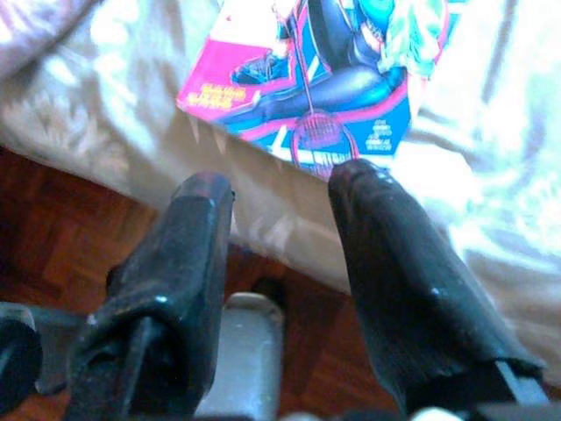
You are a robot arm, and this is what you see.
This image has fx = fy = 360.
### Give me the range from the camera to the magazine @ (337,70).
22.9 centimeters

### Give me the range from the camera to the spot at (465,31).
23.0 centimeters

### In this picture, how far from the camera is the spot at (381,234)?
6.5 centimeters

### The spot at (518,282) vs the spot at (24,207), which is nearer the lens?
The spot at (518,282)

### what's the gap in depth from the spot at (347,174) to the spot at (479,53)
14.1 centimeters

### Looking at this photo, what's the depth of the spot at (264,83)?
23.3 centimeters

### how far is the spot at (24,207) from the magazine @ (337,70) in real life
86.2 centimeters

